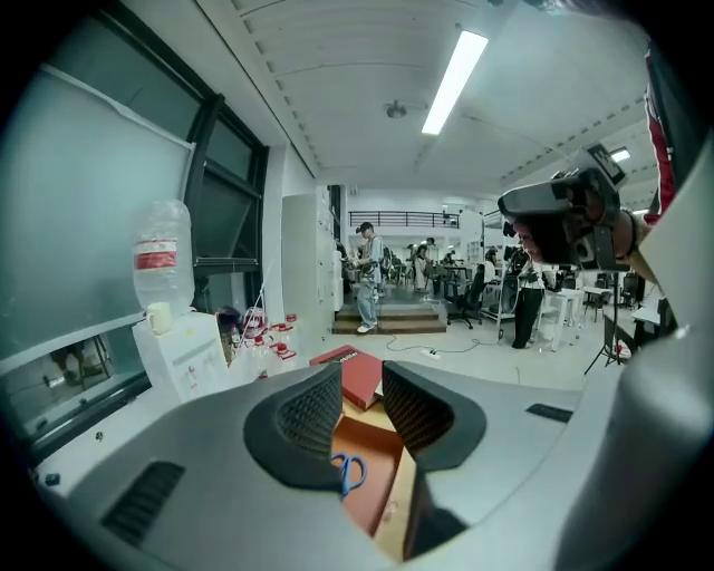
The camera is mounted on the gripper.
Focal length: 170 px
Q1. What's the range from the camera to pixel 328,315, in metres? A rough figure will do.
A1. 2.2 m

Q2. Quick sanity check: pixel 469,215 more than 8.6 m out from the camera?
A2. no

Q3. For this image, determine the depth of pixel 232,239. Use metres. A rough figure will do.
A3. 1.5 m

Q4. Can you tell how much farther the camera is from pixel 505,301 than from pixel 252,165, in metres? A rough figure will do.
A4. 0.6 m

Q5. Please identify which of pixel 269,290 and pixel 383,230 is nearest the camera.
A5. pixel 269,290

